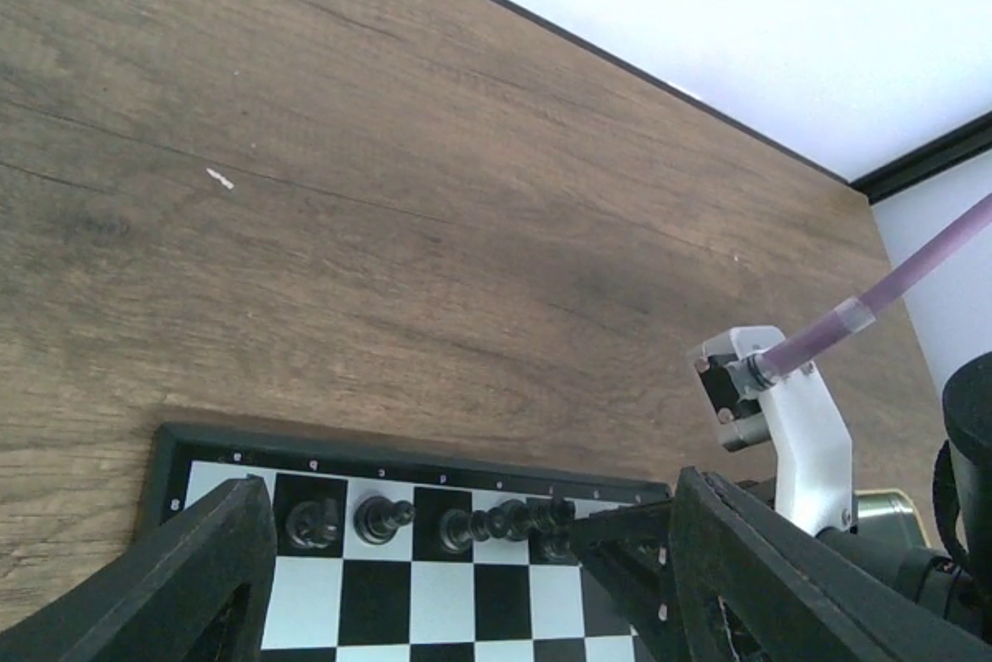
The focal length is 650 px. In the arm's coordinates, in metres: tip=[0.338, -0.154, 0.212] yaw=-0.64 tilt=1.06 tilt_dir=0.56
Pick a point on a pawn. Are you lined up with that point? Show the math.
Pawn: pixel (377, 519)
Where the gripper would land if it went straight down: (184, 592)
Error right in the image: about 0.065 m
Error up in the image: about 0.028 m
Image right, in the arm's axes = (cos(yaw), sin(yaw)) = (cos(-0.64), sin(-0.64)) = (0.802, -0.597)
Image up, in the arm's axes = (-sin(yaw), cos(yaw)) = (0.597, 0.802)
Move = error right * image right + error up * image up = 0.065 * (0.802, -0.597) + 0.028 * (0.597, 0.802) = (0.069, -0.016) m
Goal = tip + move = (0.338, -0.154) + (0.069, -0.016) = (0.407, -0.170) m
Distance to move = sqrt(0.069^2 + (-0.016)^2) = 0.071 m
Lined up (within 0.02 m)? 0.071 >= 0.02, so no
